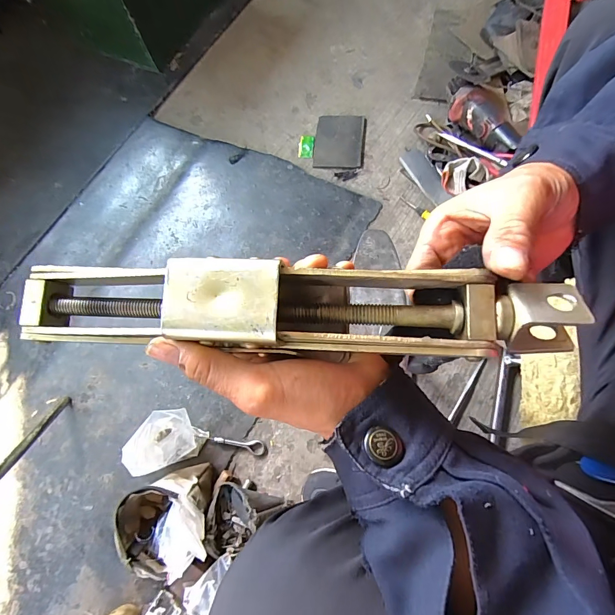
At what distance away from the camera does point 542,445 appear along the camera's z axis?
0.305 meters

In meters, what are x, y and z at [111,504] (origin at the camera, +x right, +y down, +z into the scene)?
(-0.324, 0.325, 0.597)

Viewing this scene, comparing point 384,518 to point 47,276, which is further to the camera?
point 47,276

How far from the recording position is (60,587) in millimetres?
555

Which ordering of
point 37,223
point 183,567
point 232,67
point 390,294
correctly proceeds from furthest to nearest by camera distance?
1. point 232,67
2. point 37,223
3. point 183,567
4. point 390,294

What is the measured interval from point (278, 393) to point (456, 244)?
14.9 cm

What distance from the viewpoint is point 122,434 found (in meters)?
0.632

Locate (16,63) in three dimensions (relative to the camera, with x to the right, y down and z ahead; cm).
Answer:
(-68.4, -57.5, 84.9)

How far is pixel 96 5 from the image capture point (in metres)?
0.736

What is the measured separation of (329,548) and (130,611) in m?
0.519

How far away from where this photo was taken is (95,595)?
0.548m

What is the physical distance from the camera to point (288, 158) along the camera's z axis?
825mm

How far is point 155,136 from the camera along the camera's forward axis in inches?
32.61

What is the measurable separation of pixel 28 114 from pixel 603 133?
103.8 centimetres

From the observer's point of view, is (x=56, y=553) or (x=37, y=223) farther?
(x=37, y=223)

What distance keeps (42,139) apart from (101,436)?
65.6cm

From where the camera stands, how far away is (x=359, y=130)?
32.80 inches

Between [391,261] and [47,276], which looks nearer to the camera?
[47,276]

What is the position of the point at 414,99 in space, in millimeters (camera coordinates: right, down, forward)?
(250, -486, 845)

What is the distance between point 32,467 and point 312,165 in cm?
78.4

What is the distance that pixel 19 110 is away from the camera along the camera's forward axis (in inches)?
31.39

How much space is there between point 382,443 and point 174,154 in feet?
2.742

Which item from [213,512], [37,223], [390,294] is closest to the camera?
[390,294]
